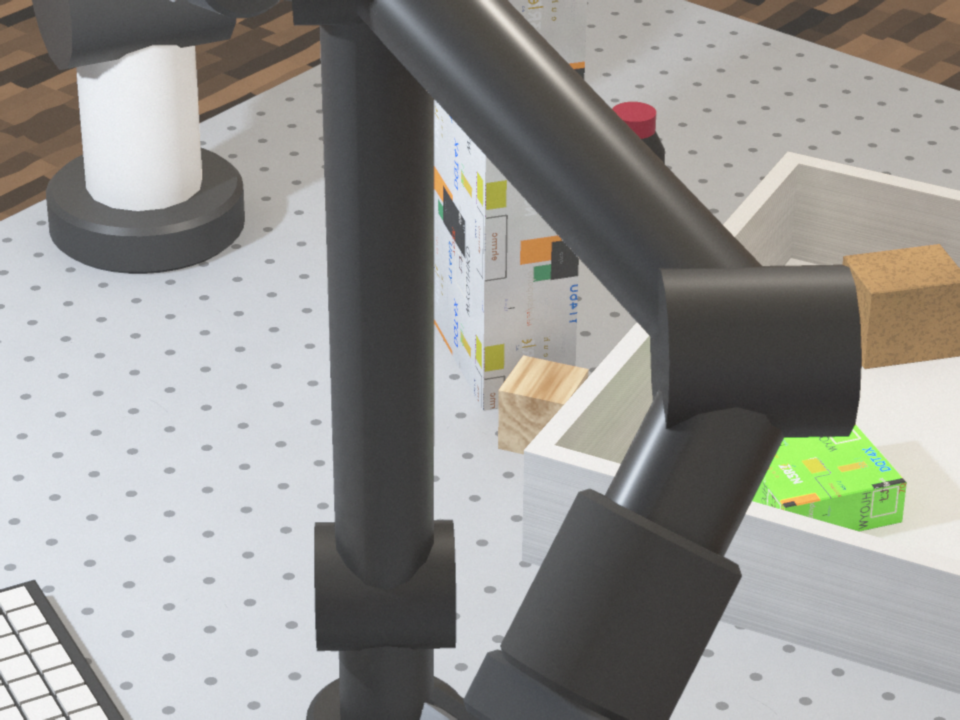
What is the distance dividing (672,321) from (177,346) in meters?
0.805

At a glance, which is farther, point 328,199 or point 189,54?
point 189,54

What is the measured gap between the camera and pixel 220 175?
5.876 feet

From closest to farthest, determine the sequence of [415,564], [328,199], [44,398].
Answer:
[328,199] → [415,564] → [44,398]

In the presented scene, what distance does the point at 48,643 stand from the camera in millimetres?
1383

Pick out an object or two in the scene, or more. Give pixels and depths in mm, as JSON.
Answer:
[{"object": "cube", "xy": [533, 399], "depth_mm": 1544}]

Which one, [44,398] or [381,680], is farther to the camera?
[44,398]

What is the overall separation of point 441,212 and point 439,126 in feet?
0.190

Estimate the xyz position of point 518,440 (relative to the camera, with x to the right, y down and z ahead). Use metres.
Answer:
(0.023, 0.048, 1.563)

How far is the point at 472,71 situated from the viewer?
991 millimetres

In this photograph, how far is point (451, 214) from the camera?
1.609m

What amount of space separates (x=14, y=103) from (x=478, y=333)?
2022 mm

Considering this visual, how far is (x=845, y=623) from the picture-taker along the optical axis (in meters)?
1.392

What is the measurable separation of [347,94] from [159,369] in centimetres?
60.2

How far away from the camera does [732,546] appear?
4.600 feet

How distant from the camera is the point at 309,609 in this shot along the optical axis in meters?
1.437

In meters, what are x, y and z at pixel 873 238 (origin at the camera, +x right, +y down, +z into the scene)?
(0.260, -0.080, 1.728)

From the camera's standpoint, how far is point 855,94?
78.07 inches
